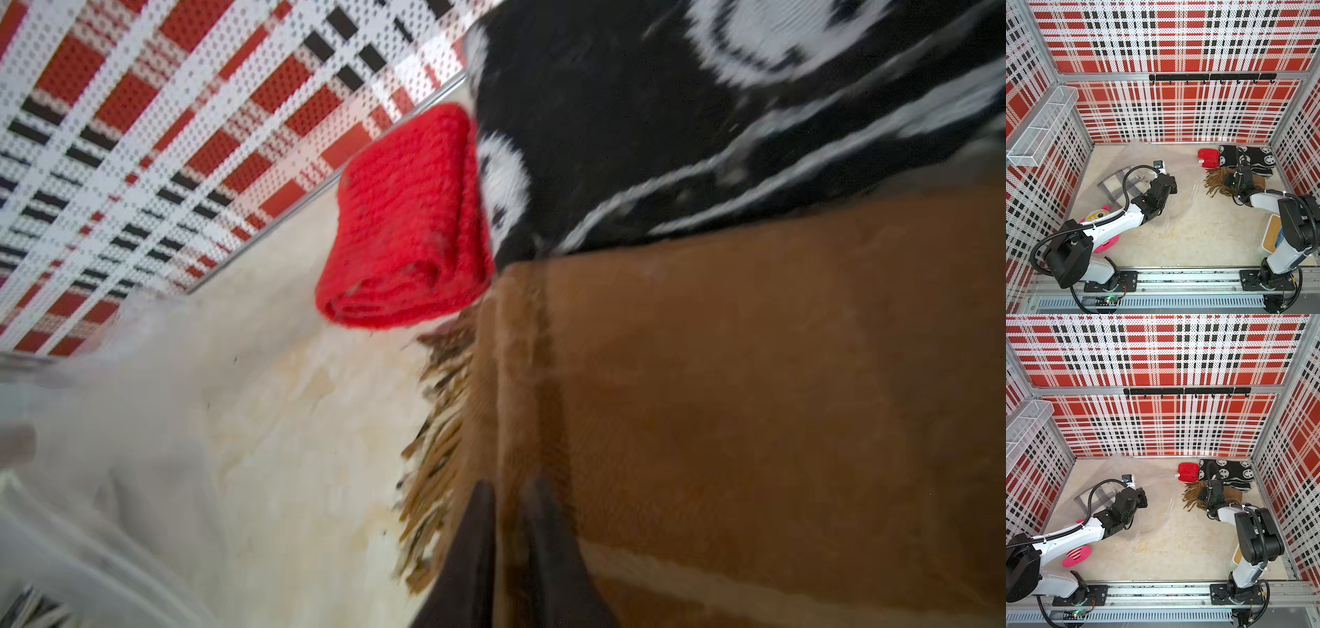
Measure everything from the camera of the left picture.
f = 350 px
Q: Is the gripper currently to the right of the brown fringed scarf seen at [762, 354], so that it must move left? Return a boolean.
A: False
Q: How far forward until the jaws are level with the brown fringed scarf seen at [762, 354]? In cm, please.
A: Approximately 2.3 centimetres.
